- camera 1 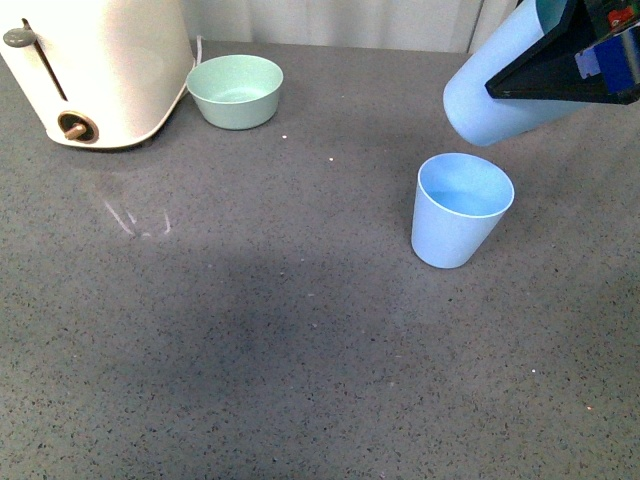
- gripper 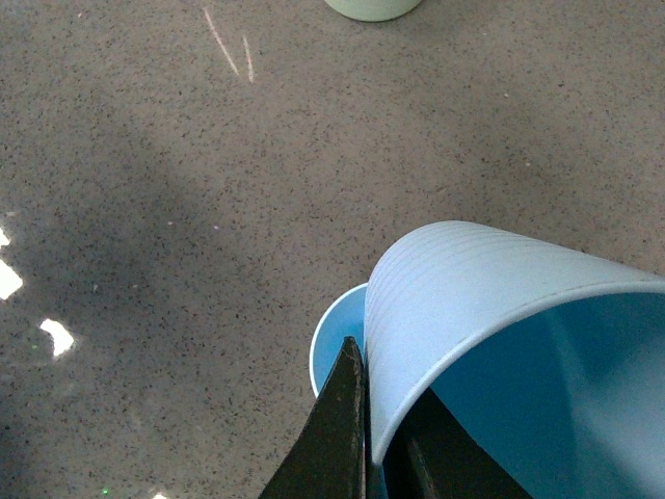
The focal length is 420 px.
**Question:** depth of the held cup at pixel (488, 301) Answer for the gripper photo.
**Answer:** 7 cm.

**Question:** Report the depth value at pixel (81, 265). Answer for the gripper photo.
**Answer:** 29 cm.

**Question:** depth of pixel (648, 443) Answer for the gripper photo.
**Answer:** 11 cm.

